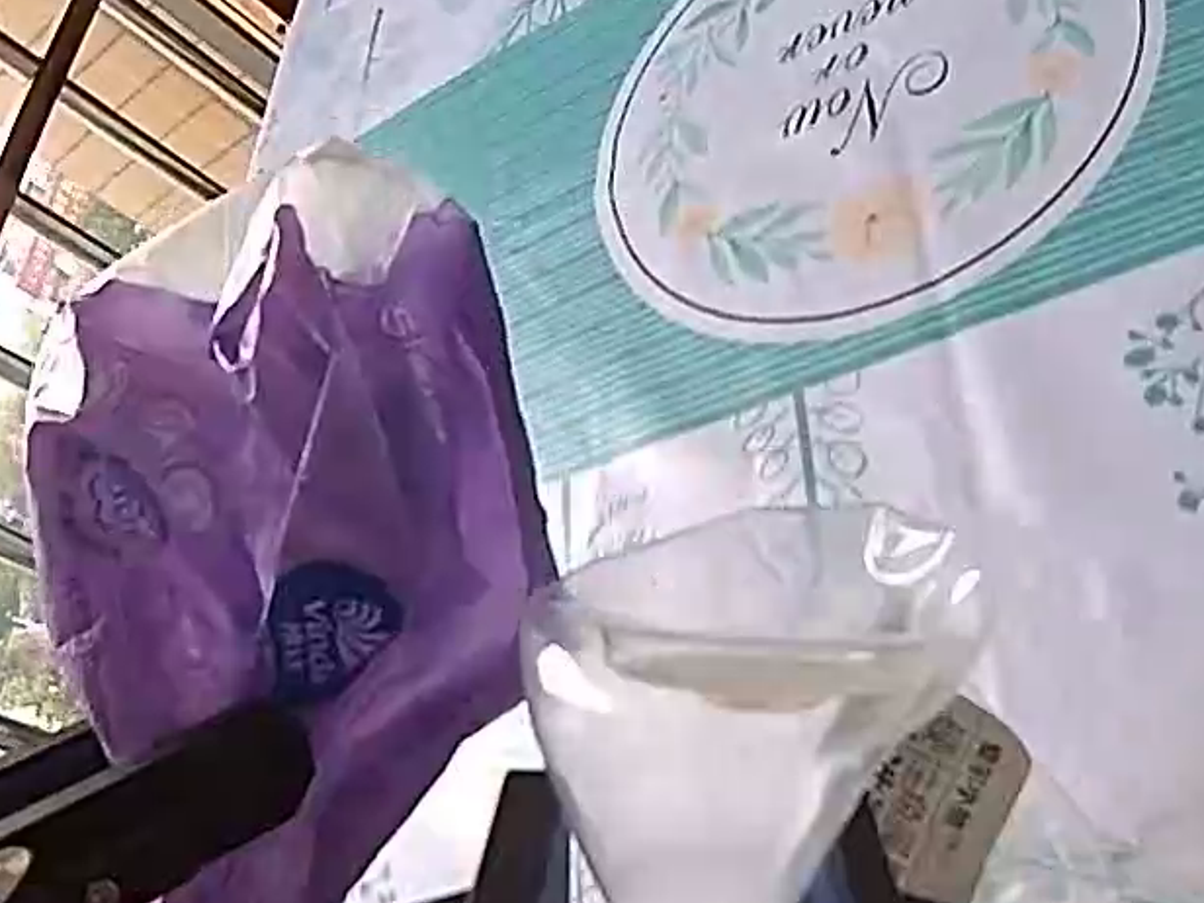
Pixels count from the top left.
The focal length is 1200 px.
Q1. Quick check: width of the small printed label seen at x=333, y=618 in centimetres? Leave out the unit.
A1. 1.8

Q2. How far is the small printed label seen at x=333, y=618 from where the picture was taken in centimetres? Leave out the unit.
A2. 15.7

